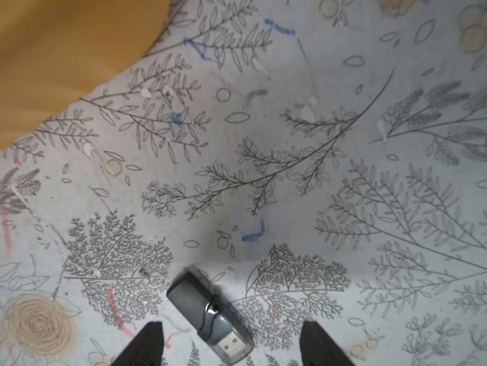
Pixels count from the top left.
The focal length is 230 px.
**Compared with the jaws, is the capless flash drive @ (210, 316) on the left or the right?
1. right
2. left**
2

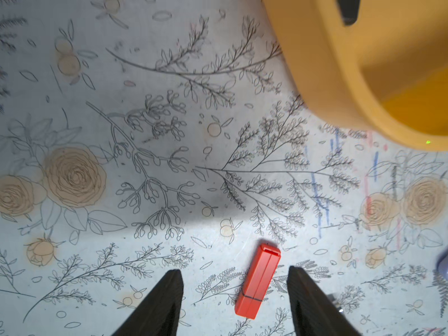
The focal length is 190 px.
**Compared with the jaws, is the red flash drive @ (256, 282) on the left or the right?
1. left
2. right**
2

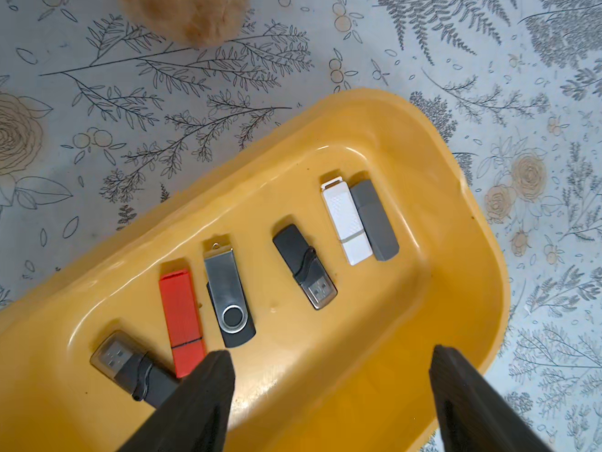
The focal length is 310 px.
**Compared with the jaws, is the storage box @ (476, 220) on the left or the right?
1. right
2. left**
1

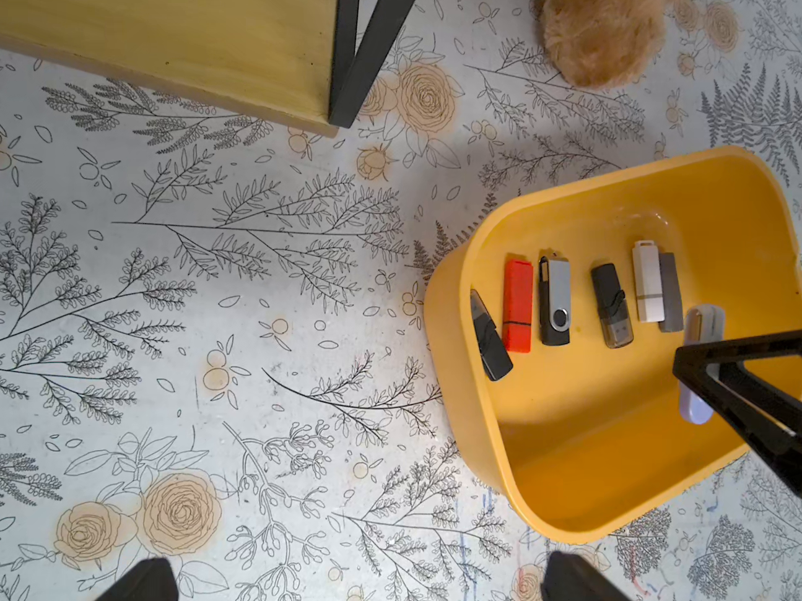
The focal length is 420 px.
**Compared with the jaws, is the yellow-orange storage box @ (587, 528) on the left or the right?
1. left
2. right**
2

